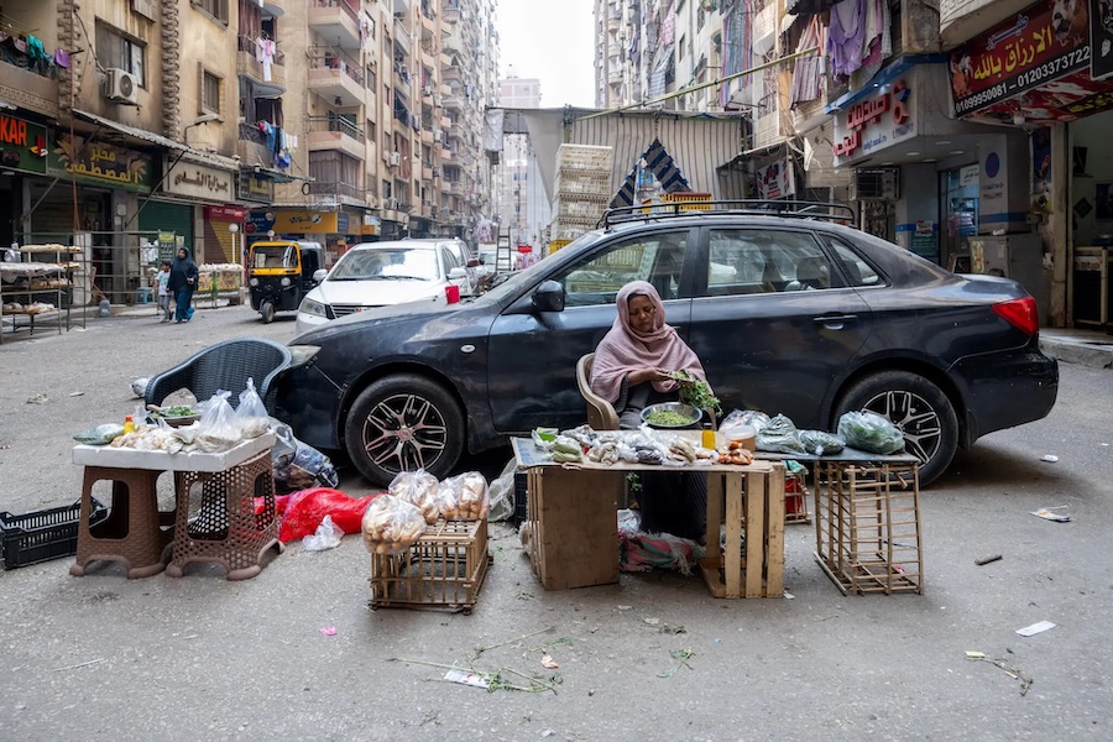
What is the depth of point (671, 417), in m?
4.816
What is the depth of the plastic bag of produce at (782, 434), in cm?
432.6
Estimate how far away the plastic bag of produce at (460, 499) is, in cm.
419.5
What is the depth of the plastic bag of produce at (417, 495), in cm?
422.7
